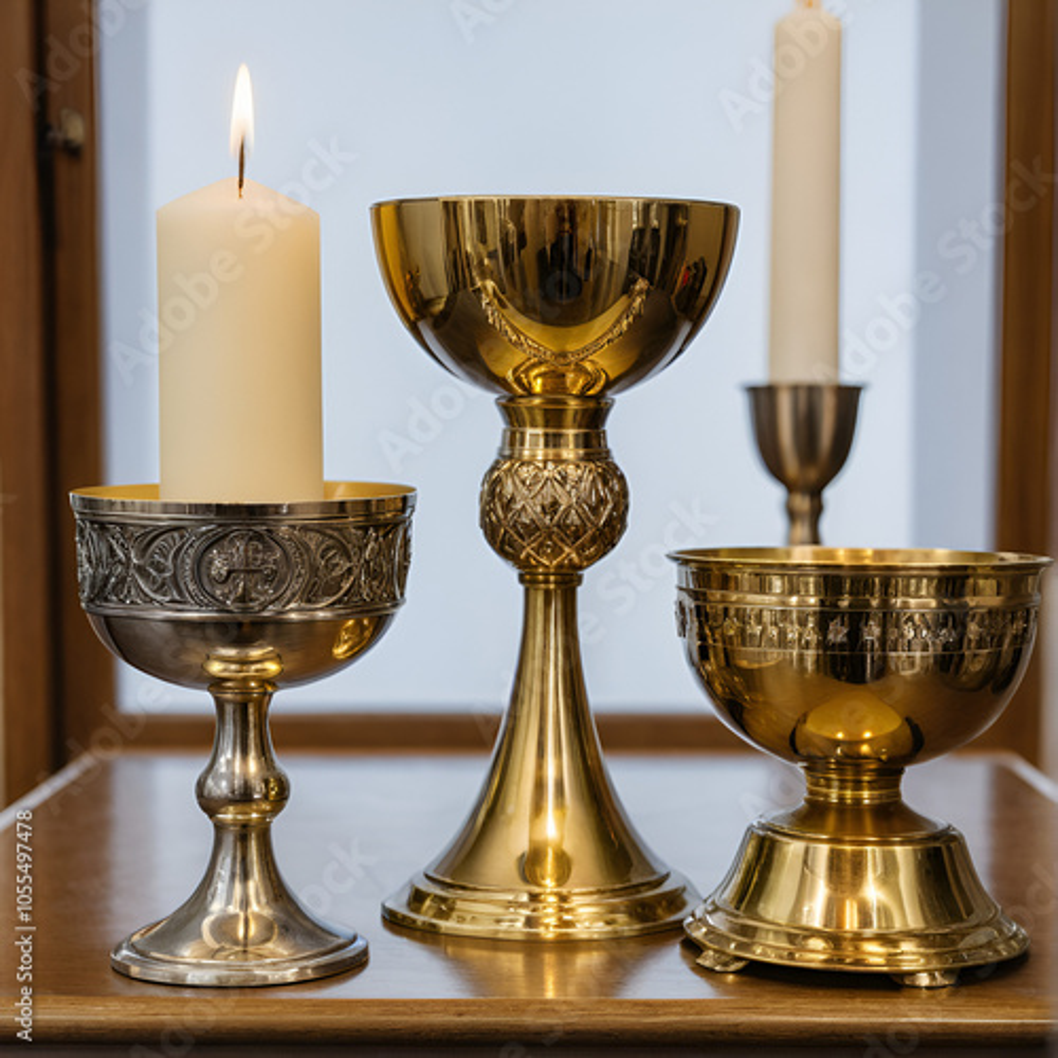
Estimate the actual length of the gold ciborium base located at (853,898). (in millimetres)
100
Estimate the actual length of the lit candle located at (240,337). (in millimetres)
132
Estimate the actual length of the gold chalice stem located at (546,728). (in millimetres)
185
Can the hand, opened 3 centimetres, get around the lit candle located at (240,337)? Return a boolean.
False
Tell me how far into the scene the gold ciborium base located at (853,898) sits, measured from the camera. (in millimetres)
833
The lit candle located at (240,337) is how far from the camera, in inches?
31.4
